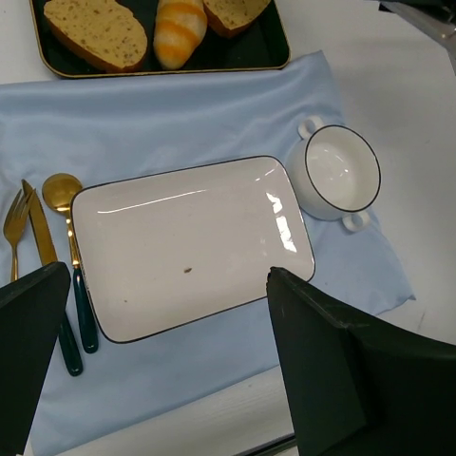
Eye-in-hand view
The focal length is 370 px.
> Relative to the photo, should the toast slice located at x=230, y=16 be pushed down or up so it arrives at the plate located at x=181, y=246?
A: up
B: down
B
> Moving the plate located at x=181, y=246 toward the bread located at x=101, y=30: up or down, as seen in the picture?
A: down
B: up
B
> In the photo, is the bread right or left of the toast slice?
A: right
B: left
B
